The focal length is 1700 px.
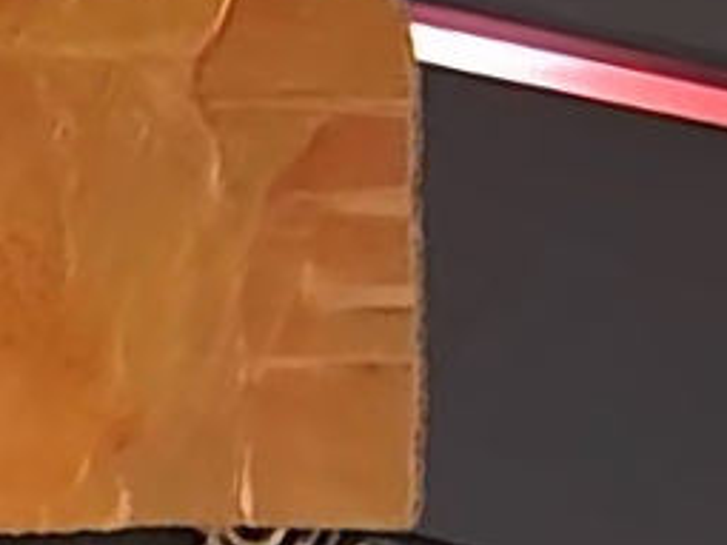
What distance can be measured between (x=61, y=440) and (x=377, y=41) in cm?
10.1

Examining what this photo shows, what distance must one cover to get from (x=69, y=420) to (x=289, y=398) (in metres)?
0.044

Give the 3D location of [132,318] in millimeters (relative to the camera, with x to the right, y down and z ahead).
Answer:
(-46, 9, 337)

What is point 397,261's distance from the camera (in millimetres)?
330

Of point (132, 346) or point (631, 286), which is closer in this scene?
point (132, 346)

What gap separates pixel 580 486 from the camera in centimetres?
45.7

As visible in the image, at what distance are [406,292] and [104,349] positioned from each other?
0.061 meters

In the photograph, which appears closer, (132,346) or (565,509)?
(132,346)

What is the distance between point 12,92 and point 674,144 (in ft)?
0.646

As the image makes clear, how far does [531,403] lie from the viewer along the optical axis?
45.8 cm

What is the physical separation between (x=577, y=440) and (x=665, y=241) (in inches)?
2.25

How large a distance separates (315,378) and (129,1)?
82 mm

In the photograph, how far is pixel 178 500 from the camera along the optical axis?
0.339 m

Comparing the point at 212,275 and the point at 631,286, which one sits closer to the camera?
the point at 212,275

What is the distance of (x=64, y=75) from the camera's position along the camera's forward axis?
13.05 inches

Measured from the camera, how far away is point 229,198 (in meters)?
0.335

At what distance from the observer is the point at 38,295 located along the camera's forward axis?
33.6 cm

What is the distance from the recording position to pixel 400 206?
1.074ft

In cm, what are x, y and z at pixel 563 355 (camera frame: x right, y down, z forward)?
(5.2, 2.1, 45.8)

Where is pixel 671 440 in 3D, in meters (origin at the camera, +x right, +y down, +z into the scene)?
(0.080, 0.043, 0.459)

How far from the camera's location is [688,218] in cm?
45.5
